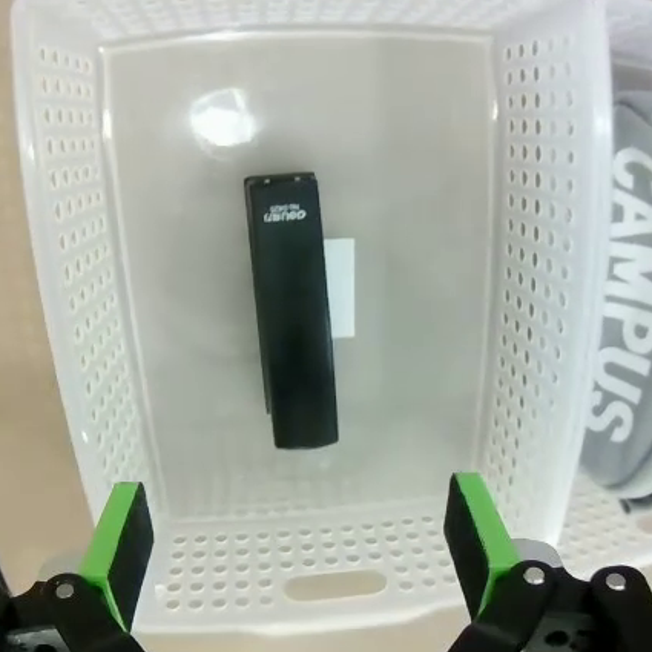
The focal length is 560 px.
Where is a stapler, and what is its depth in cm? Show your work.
Position in the image: (290, 309)
Edge pixels: (280, 173), (304, 448)
Span in pixels = sqrt((304 - 280)^2 + (448 - 173)^2) = 276 px
Real span ≈ 11.5 cm
Distance from the camera = focal length * real span / span in pixels = 560 * 11.5 / 276 = 23.3 cm
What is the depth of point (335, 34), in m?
0.229
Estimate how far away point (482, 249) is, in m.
0.269
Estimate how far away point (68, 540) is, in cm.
31.7
